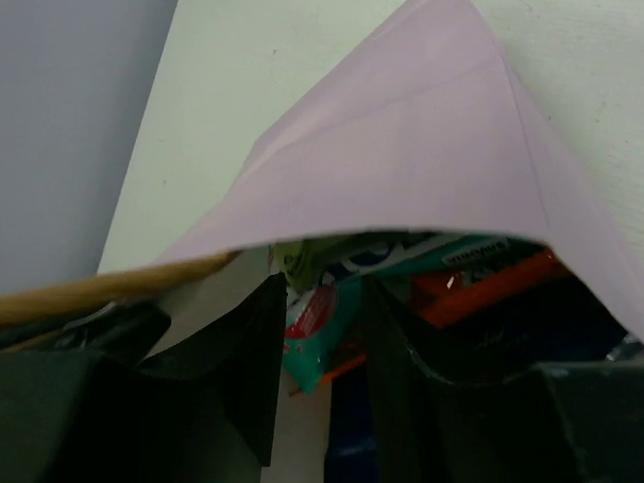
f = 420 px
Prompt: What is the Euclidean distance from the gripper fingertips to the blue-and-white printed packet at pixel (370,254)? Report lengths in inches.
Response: Around 0.9 in, I'd say.

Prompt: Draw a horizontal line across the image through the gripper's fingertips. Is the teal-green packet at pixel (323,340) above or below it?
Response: In the image, the teal-green packet at pixel (323,340) is below the gripper's fingertips.

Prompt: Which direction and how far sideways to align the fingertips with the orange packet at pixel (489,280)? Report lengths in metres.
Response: Close to 0.056 m to the right.

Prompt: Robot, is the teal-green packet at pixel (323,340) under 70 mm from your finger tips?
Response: Yes

